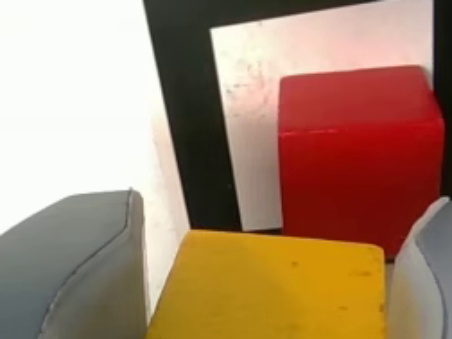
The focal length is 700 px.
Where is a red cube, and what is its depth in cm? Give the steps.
Pixel: (359, 131)
Edge pixels: (280, 162), (440, 162)
Span in the image = 440 - 280 = 160 px
True span ≈ 3.9 cm
Distance = focal length * true span / span in the image = 700 * 3.9 / 160 = 17.1 cm
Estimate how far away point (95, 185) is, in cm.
24.3
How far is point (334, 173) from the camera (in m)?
0.18
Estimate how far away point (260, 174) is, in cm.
23.0
